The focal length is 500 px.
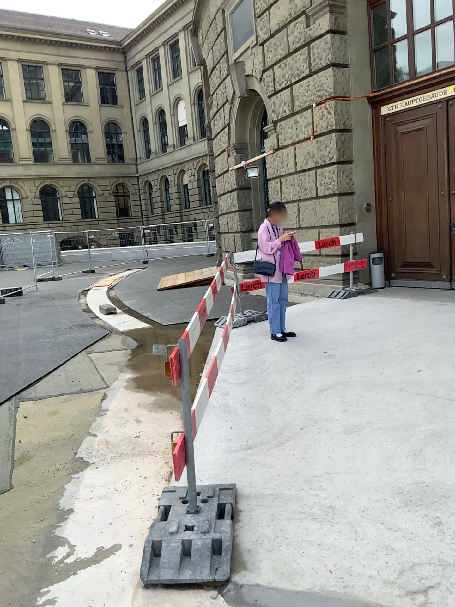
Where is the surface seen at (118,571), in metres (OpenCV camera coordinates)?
(-0.50, 1.24, 2.32)

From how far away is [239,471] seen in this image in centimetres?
308

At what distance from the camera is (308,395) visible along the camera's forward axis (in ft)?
13.7

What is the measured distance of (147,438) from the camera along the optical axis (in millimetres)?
3867

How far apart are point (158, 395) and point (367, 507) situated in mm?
2661

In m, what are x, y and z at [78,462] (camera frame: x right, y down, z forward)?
(-1.04, 1.11, 3.50)

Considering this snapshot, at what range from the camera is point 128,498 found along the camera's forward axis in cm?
300

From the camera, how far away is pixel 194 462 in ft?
10.2

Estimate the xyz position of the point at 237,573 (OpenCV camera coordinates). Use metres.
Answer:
(0.04, 1.20, 2.22)

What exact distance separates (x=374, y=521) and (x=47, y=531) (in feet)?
5.63

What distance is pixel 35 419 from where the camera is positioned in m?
4.64

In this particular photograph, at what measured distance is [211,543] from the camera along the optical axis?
229 cm

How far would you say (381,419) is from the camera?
3613 mm

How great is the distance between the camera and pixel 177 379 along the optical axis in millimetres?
2449

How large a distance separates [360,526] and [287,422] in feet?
4.24
